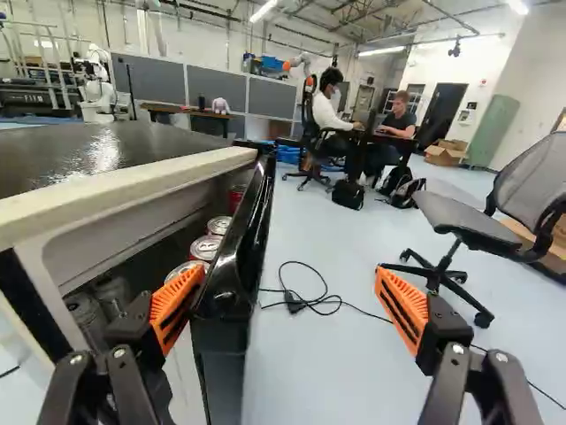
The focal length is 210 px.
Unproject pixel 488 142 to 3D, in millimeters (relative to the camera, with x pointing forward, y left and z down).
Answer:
(5451, -5159, -2017)

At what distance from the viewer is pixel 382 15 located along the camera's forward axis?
612.4 centimetres

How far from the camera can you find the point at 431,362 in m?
0.111

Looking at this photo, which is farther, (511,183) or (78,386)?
(511,183)

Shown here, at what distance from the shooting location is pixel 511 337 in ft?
3.639

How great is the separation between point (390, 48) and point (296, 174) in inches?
255.23

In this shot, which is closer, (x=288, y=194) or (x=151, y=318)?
(x=151, y=318)

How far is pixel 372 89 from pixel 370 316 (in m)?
8.126

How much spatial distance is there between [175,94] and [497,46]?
6959mm

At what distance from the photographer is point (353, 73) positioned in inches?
284.73

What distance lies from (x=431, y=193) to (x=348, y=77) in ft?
25.174

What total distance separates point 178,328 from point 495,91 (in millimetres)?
7511

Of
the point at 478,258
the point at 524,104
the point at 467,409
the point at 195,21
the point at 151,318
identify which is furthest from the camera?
the point at 195,21

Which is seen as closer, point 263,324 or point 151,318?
point 151,318

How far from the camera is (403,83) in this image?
6.600 m

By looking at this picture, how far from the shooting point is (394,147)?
272.7 cm

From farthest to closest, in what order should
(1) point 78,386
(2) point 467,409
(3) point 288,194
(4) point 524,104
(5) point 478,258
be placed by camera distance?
(4) point 524,104 > (3) point 288,194 > (5) point 478,258 > (2) point 467,409 > (1) point 78,386

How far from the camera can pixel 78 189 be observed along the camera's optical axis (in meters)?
0.207

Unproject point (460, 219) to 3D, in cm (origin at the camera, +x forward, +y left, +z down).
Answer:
(103.1, -82.7, -0.4)

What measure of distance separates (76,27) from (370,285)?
7474 mm

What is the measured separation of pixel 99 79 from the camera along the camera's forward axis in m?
2.005

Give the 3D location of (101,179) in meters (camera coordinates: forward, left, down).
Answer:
(0.234, 0.213, -0.046)

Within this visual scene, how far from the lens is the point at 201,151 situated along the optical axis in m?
0.399
